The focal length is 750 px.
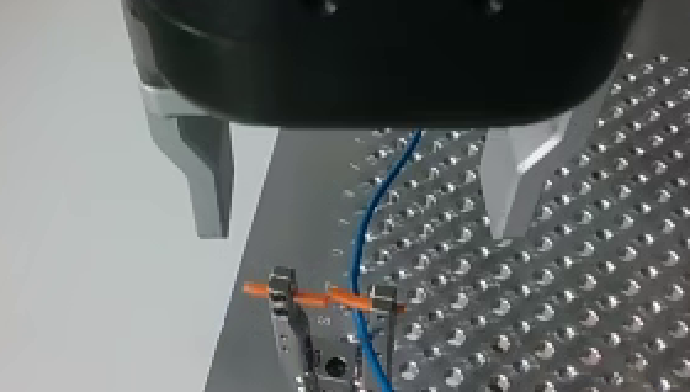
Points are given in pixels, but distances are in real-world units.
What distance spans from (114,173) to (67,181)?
0.085 m

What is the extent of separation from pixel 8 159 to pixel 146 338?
1.643 ft

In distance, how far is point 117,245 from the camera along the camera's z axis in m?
1.244

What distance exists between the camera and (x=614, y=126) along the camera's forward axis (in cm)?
43.9

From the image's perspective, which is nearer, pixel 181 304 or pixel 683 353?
pixel 683 353

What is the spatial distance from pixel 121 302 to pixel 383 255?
2.875 ft

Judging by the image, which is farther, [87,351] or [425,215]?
[87,351]

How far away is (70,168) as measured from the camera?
4.447 ft

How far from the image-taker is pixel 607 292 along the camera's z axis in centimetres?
37.2

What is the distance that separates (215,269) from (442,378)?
898 millimetres

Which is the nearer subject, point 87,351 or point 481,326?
point 481,326

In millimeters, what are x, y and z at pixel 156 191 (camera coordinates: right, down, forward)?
(-336, -9, 1319)

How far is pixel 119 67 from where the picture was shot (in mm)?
1525

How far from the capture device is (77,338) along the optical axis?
112.8 centimetres

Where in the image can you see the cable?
(363,235)

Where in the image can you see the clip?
[292,329]

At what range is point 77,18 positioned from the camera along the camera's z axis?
1.627 metres

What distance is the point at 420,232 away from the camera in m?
0.401

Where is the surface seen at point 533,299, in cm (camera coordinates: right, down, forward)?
(9.1, 5.0, 37.0)
